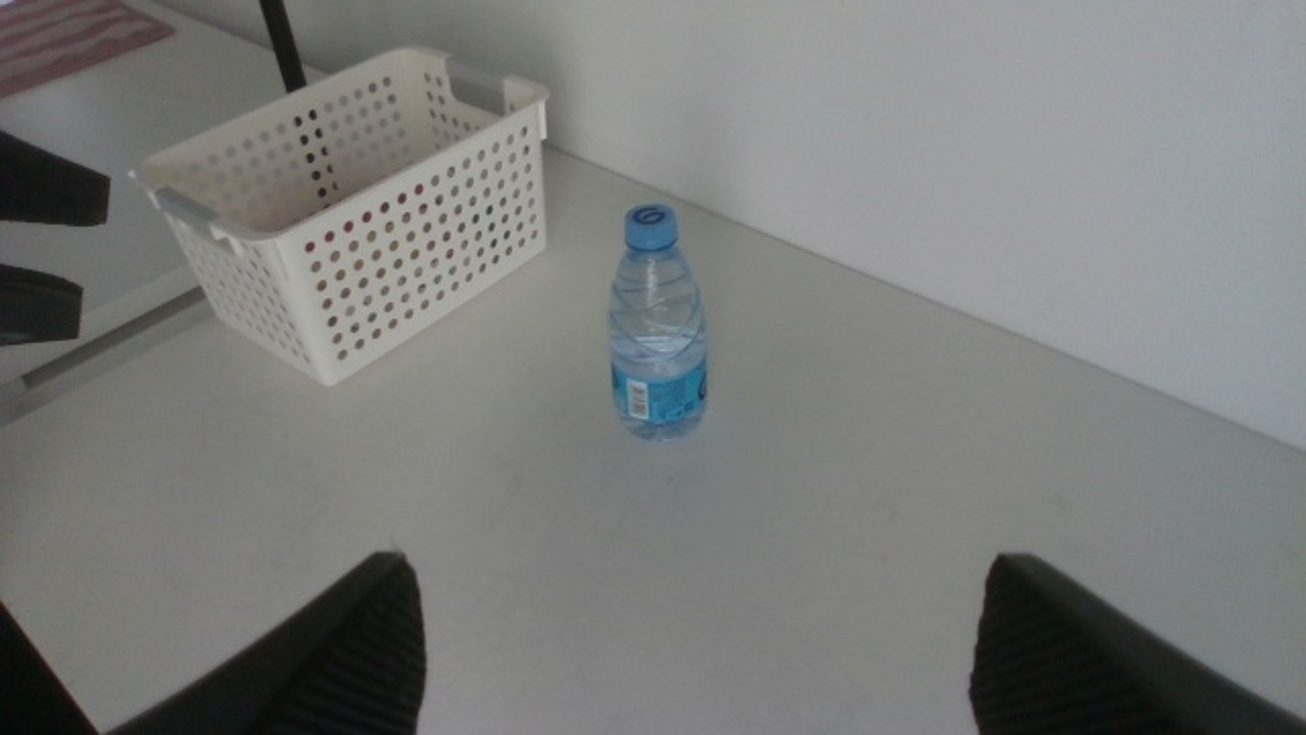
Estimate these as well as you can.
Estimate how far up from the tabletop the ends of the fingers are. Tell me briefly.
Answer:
I'd estimate 0.354m.
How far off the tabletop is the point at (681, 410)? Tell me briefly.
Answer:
It's 0.029m up.
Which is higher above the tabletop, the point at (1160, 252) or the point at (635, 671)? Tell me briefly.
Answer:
The point at (1160, 252) is higher.
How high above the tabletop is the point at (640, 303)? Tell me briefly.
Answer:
Its height is 0.113m.
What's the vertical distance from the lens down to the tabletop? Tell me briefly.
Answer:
The camera is at 0.456m.
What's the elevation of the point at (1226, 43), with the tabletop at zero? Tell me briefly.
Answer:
It's 0.241m up.
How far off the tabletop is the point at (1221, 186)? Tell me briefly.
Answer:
It's 0.160m up.
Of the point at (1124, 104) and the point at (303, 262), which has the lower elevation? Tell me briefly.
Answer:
It's the point at (303, 262).
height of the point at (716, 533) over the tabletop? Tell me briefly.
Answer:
Its height is 0.000m.
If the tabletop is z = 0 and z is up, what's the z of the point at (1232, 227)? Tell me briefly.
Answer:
It's 0.135m up.
